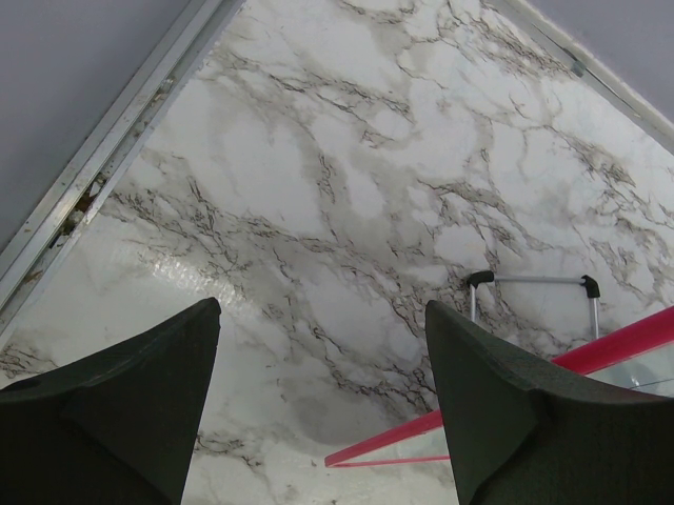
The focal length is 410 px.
**Question:** I need the actual distance from the spot at (554, 388) to the spot at (6, 225), not the on-screen one. Round it.
**Answer:** 33 centimeters

**Question:** I need the actual distance from the spot at (266, 489) to the spot at (107, 341), not the on-screen one. Round it.
**Answer:** 15 centimeters

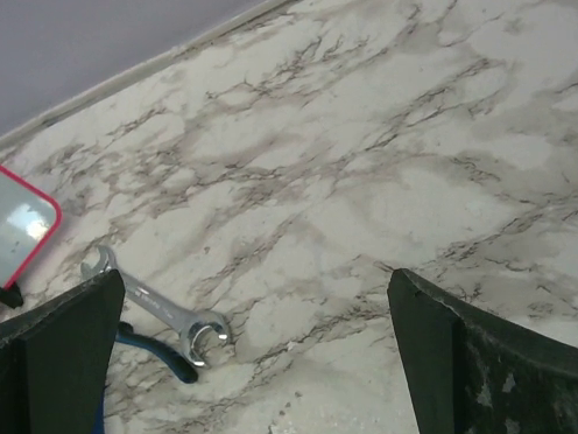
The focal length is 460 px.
**Question:** I need the actual distance from the spot at (381, 348) to the spot at (53, 54), not the on-screen one. Round it.
**Answer:** 59 centimeters

**Question:** I need the actual distance from the spot at (505, 400) to the spot at (500, 330), not the on-screen one. Round it.
**Answer:** 2 centimeters

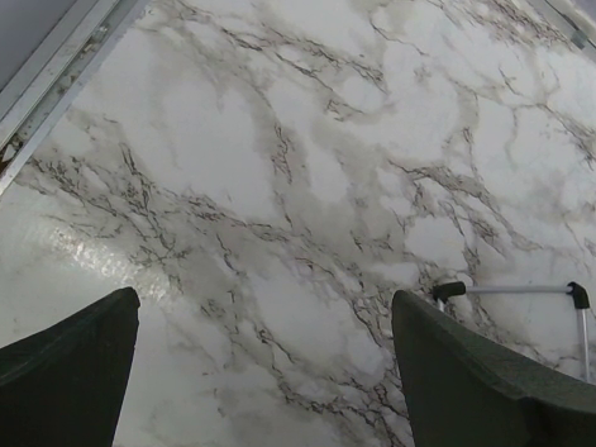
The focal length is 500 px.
**Question:** I need the actual distance from the spot at (220, 358) to the spot at (320, 408), not the on-screen one. Round it.
**Answer:** 8 centimeters

**Question:** I need the actual distance from the spot at (10, 353) to the spot at (0, 61), not the on-screen one. Round it.
**Answer:** 27 centimeters

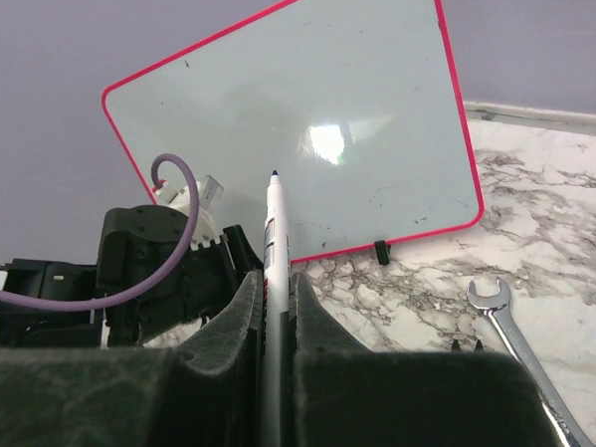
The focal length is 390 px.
**Question:** I need the actual distance from the spot at (119, 213) to the spot at (176, 90), not the on-screen one. Round it.
**Answer:** 22 centimeters

**Question:** I need the actual distance from the spot at (25, 11) to the spot at (568, 261), not the on-screen one. Round it.
**Answer:** 73 centimeters

